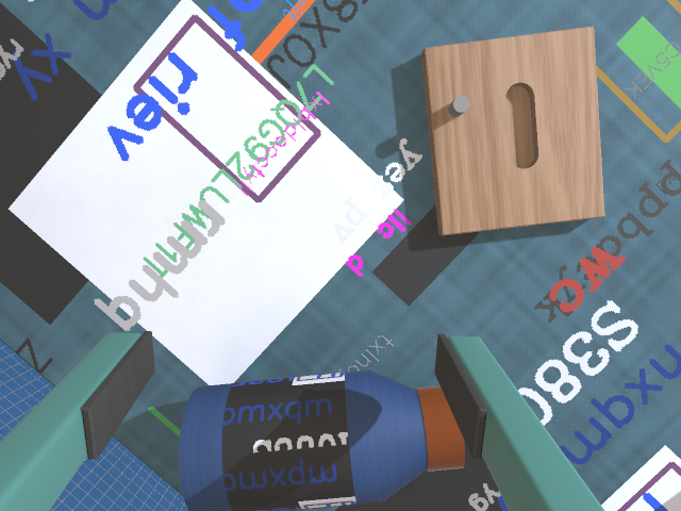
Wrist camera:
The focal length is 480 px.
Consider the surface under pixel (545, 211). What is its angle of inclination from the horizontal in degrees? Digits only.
0
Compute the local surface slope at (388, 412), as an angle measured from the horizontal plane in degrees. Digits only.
51
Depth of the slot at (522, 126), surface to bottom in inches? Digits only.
0.2
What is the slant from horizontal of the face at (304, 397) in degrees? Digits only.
63
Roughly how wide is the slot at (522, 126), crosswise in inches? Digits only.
0.4
